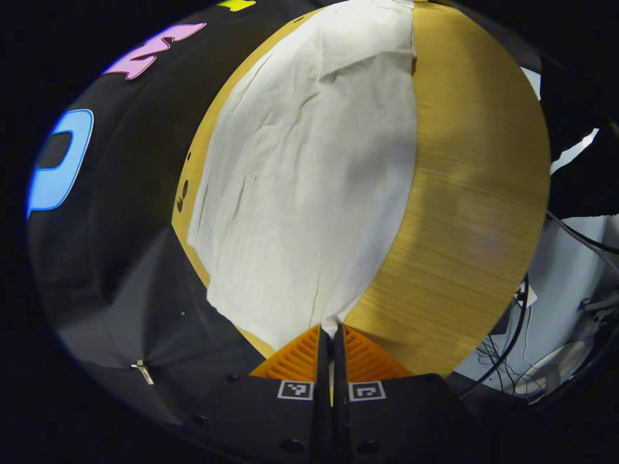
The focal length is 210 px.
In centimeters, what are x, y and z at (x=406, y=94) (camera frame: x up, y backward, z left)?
(11.0, -10.1, -6.3)

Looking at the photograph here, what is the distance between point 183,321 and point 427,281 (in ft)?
2.30

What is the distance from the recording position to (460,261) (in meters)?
0.08

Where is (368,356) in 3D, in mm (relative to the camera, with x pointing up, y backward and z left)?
(-75, -87, -29)

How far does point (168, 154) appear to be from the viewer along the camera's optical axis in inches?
19.35

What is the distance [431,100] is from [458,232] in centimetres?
10.1

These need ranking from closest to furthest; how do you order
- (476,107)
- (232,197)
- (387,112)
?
(476,107)
(387,112)
(232,197)

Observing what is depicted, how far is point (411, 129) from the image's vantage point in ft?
0.33

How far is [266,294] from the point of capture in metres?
0.18

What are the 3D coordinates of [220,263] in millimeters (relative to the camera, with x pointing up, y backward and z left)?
(-47, -252, 119)

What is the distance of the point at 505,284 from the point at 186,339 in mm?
731

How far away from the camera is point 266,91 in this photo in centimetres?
21.8

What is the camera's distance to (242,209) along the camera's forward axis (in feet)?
0.71

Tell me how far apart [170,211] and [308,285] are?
0.68 meters

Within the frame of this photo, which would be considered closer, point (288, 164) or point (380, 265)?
point (380, 265)

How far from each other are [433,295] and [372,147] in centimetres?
10.8

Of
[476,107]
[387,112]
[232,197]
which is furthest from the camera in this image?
[232,197]

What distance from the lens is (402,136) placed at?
10.6cm

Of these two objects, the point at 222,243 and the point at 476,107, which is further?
the point at 222,243

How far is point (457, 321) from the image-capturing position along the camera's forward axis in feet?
0.27

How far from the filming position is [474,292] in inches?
3.05

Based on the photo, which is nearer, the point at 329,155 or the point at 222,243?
the point at 329,155
